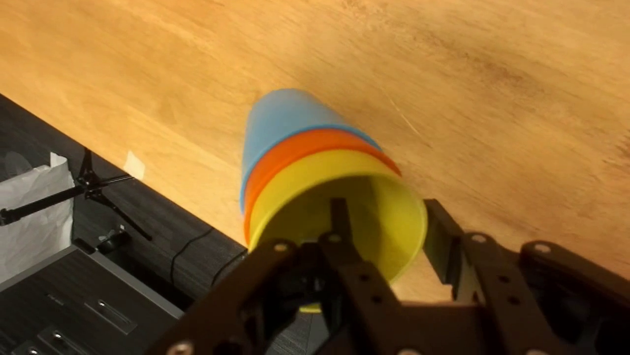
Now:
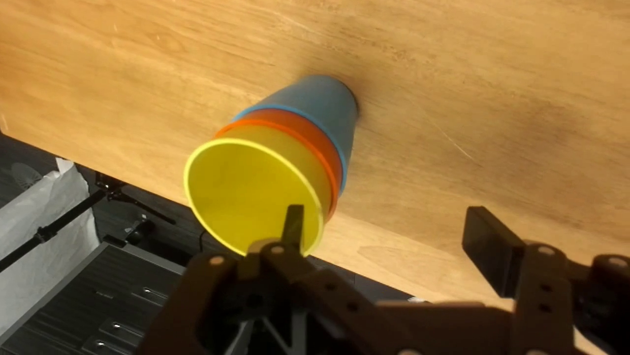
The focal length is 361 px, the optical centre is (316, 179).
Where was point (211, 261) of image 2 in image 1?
on the gripper
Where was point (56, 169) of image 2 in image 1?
[47, 164]
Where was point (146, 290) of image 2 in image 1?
[101, 303]
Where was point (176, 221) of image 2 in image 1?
[153, 238]
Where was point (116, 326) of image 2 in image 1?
[56, 336]
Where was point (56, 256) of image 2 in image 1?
[21, 251]
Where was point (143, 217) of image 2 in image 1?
[121, 228]
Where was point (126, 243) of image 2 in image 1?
[95, 251]
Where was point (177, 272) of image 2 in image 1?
[139, 291]
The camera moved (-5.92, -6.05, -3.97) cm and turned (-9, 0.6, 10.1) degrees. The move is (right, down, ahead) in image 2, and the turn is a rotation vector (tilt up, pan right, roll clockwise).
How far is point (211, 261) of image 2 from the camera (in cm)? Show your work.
In image 1: it moves with the camera, so can't triangulate
Depth by eye ≈ 11.0 cm
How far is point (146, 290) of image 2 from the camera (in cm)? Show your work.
In image 1: (101, 303)
Lens distortion: small
Without the rotation = (101, 303) rotated by (9, -0.6, -10.1) degrees = (125, 277)
Shift in x = 125 - 146 = -21 px
Pixels from centre = 125 - 316 = -191 px
Depth = (focal length × move right - pixels from centre × move ahead) / shift = (361 × (-5.92) - (-191) × (-3.97)) / (-21) = (-2137.12 - 758.27) / (-21) = -2895.39 / (-21) = 137.9 cm
